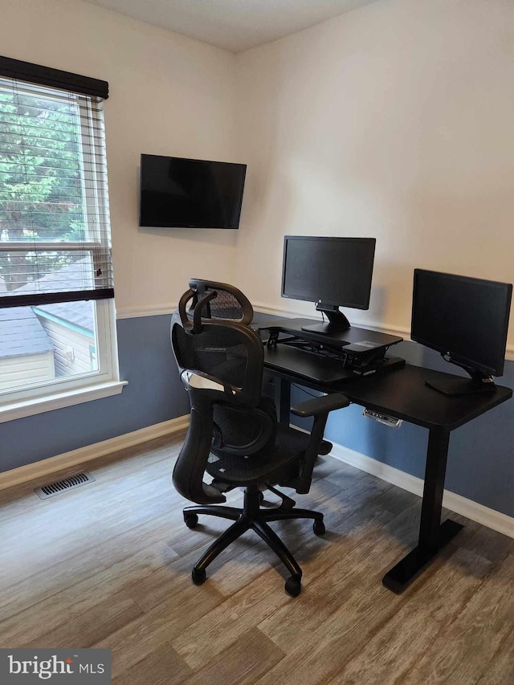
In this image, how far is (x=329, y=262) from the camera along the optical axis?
241 cm

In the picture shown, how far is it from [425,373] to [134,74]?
2.32 meters

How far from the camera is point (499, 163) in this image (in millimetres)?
2027

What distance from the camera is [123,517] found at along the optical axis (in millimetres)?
2277

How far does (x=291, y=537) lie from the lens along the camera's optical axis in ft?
7.03

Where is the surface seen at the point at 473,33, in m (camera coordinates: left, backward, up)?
(-0.96, -2.03, 1.37)

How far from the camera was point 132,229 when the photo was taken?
9.27 feet

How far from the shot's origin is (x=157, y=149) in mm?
2836

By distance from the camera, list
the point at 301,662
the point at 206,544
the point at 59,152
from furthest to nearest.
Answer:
the point at 59,152 → the point at 206,544 → the point at 301,662

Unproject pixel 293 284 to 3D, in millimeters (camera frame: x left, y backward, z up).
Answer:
(-208, -2617, 330)

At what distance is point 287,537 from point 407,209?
1.74 meters

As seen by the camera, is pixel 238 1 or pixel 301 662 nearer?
pixel 301 662

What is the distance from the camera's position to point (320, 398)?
1754 mm

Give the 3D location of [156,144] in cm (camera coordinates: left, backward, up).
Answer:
(62, -283, 122)

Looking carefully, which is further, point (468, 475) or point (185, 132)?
point (185, 132)

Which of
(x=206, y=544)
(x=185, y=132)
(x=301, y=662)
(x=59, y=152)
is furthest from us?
(x=185, y=132)

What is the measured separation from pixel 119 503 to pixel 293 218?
197 centimetres

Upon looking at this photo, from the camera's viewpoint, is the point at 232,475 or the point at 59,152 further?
the point at 59,152

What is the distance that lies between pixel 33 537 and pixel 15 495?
413 mm

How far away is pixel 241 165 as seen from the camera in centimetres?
303

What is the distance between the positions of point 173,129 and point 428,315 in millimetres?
1955

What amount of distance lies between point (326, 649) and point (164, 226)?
234cm

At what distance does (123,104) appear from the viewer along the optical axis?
8.66ft
